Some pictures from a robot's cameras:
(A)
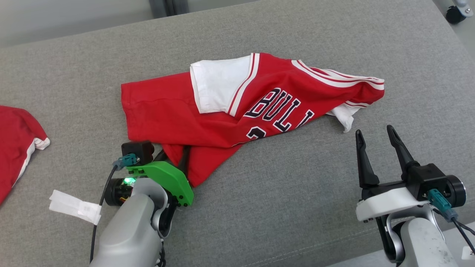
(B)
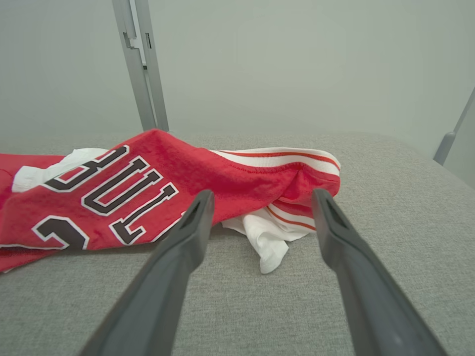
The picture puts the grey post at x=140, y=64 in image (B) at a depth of 65.2 cm.
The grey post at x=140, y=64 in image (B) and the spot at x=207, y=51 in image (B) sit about 17.9 cm from each other.
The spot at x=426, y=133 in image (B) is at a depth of 78.6 cm.
